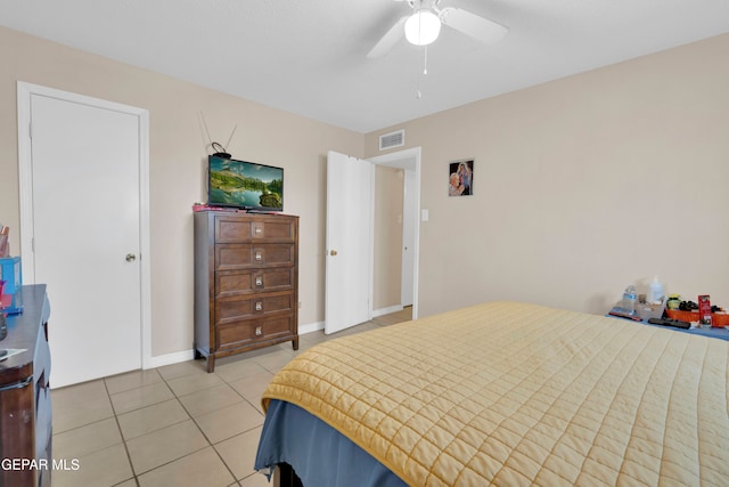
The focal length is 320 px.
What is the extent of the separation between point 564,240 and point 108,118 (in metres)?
3.64

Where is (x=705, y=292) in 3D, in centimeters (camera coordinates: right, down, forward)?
(212, 31, 198)

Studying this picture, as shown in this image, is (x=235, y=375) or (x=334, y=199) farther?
(x=334, y=199)

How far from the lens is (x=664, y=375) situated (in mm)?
1076

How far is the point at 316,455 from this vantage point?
0.97m

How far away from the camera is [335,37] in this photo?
204cm

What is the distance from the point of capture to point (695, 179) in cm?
200

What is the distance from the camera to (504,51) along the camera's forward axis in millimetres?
2186

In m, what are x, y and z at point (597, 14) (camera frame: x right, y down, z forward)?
(1.31, -1.29, 1.79)

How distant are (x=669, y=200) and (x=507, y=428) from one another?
2.24 meters

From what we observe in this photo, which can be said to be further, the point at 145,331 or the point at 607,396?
the point at 145,331

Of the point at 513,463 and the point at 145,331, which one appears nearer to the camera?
the point at 513,463

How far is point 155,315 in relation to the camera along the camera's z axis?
268cm

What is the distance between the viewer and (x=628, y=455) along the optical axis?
67 cm

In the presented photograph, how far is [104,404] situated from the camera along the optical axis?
2.12 m

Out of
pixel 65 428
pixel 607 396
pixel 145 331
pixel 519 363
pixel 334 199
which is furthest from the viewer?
pixel 334 199

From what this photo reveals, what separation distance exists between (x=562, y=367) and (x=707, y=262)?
168 cm

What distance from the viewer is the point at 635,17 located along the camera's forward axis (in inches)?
71.1

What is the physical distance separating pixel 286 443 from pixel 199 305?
202cm

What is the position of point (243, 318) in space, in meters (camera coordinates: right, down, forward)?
(-1.05, 0.65, 2.75)

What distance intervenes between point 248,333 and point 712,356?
287 cm

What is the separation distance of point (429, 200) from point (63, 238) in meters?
3.10

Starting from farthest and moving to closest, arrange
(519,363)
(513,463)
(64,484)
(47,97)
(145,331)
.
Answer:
(145,331)
(47,97)
(64,484)
(519,363)
(513,463)
